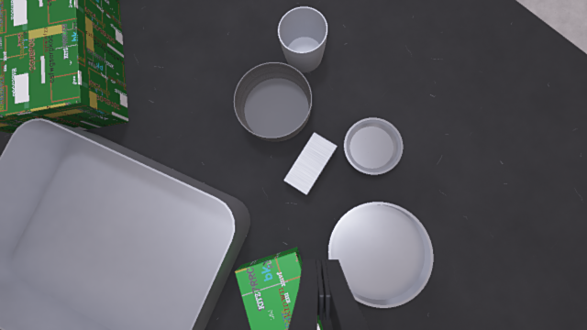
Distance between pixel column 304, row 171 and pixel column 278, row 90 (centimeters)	12.1
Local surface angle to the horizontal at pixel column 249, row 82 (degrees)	85
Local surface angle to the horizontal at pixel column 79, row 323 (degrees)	90
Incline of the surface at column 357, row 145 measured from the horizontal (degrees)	0
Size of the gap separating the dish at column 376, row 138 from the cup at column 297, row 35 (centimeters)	9.4
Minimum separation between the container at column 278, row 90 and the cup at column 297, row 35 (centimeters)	1.0
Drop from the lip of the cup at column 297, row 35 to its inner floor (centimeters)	5.3
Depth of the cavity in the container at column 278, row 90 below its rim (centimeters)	3.6
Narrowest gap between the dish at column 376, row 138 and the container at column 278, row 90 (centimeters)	5.2
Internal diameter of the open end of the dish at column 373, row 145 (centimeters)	6.7
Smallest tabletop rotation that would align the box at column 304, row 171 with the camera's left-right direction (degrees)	58
